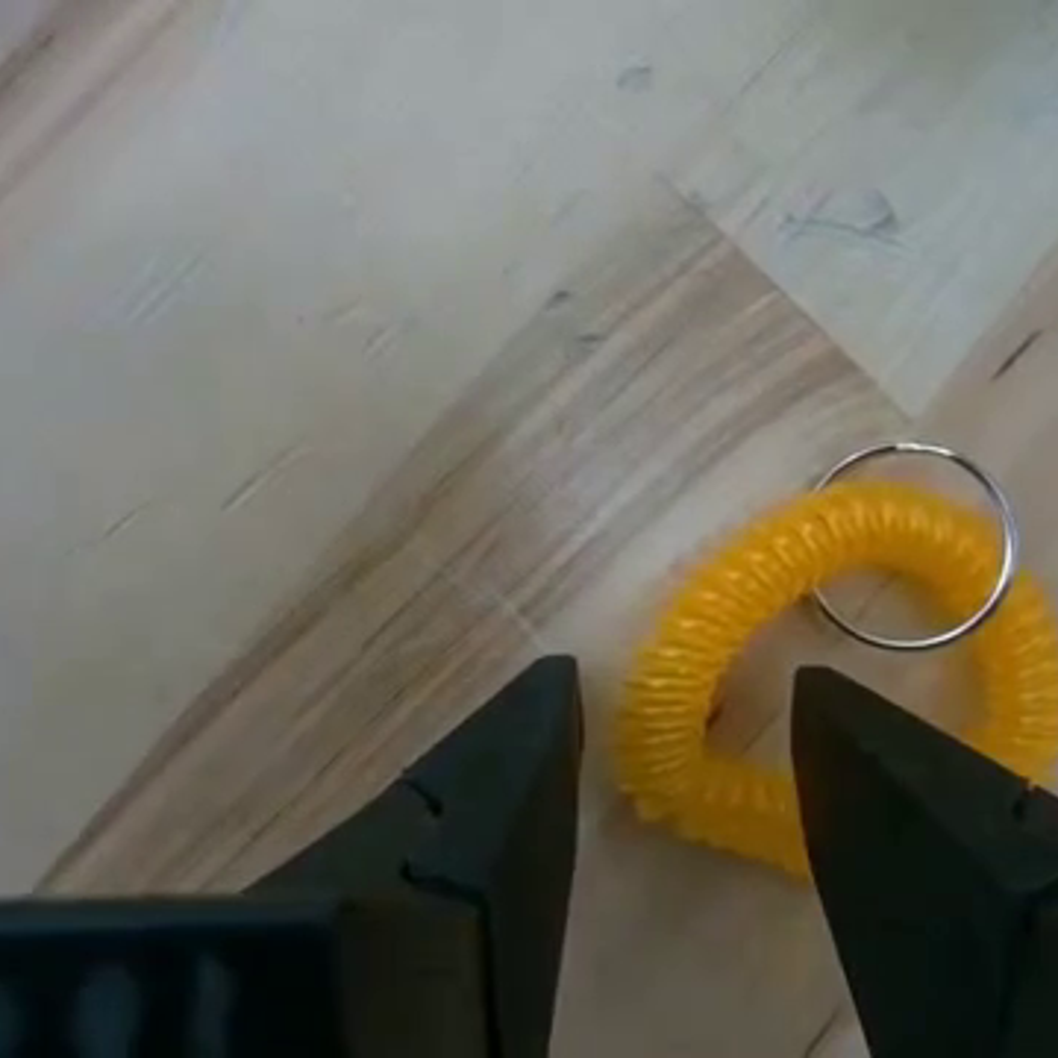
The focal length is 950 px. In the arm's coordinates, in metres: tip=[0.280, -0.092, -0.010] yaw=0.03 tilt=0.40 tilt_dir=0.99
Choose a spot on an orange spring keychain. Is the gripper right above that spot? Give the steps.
Orange spring keychain: at (862, 524)
Spot straight below the gripper: (692, 704)
Gap right in the picture: about 0.013 m
Gap up in the picture: about 0.021 m
Picture right, in the arm's axes = (cos(yaw), sin(yaw)) = (cos(0.03), sin(0.03)) = (1.000, 0.030)
Picture up, in the arm's axes = (-sin(yaw), cos(yaw)) = (-0.030, 1.000)
Move = gap right * picture right + gap up * picture up = 0.013 * (1.000, 0.030) + 0.021 * (-0.030, 1.000) = (0.012, 0.021) m
Target = tip + move = (0.280, -0.092) + (0.012, 0.021) = (0.292, -0.071) m
Length of the move = sqrt(0.012^2 + 0.021^2) = 0.024 m
Lined up (within 0.02 m)? 0.024 >= 0.02, so no
